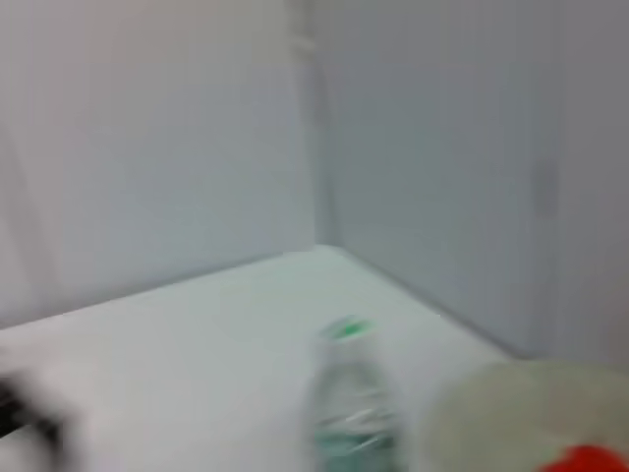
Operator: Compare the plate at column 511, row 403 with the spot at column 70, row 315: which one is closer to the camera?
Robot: The plate at column 511, row 403 is the nearer one.
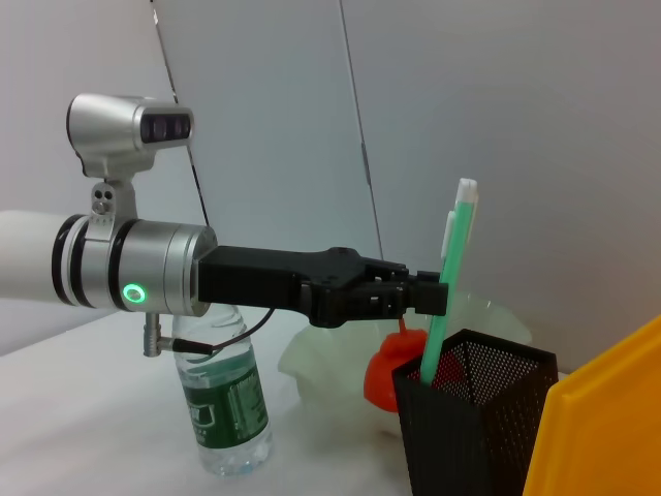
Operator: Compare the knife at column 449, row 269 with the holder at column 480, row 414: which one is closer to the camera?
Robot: The holder is the nearer one.
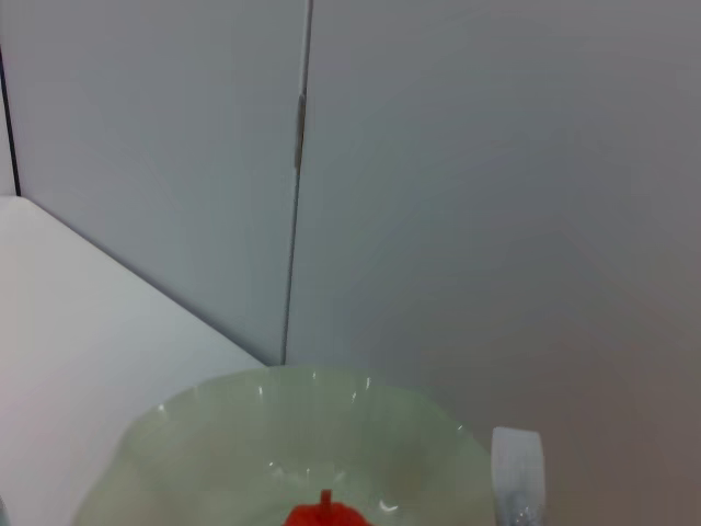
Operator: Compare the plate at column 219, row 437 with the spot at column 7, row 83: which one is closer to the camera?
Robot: The plate at column 219, row 437 is the nearer one.
